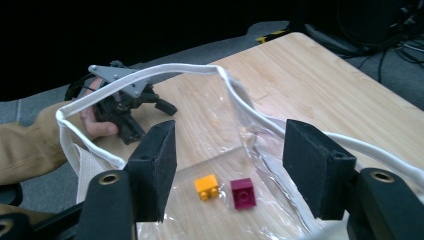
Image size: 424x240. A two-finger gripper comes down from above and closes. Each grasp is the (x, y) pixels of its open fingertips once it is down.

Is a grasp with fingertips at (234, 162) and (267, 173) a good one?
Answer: No

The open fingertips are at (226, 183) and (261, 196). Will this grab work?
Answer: Yes

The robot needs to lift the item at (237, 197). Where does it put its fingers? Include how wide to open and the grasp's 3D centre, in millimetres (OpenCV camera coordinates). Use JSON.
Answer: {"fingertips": [[224, 197], [259, 191]], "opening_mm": 53, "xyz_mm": [45, 110, 321]}

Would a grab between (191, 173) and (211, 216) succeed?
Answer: Yes

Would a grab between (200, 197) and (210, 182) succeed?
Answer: No

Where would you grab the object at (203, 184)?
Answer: [[191, 196], [224, 185]]

